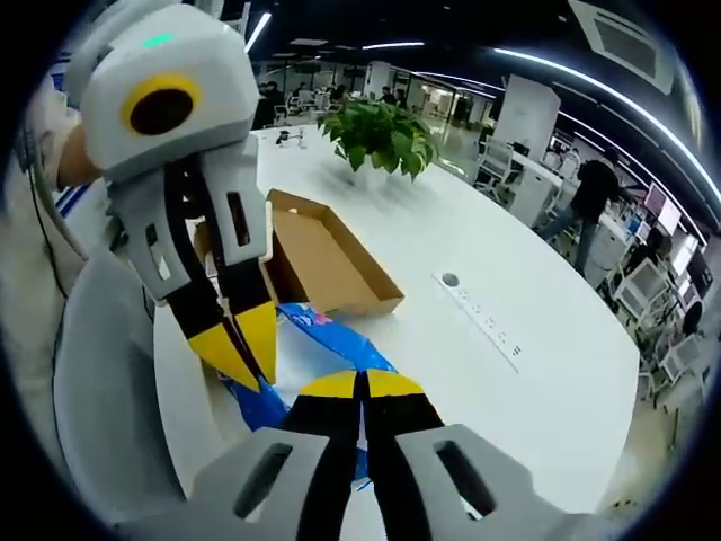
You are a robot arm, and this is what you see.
From the camera, how far is the white power strip at (479, 321)? Use centimeters. Roughly is fine.
Answer:
41 cm.
From the camera, how far is the open cardboard shoe box at (327, 254)? Use centimeters. Roughly is fine.
Answer:
45 cm.
From the camera, how far is the table at (507, 372)? Use centimeters. Roughly is fine.
Answer:
34 cm.
From the camera, how far is the packet at (338, 338)? Use centimeters. Roughly is fine.
Answer:
14 cm.
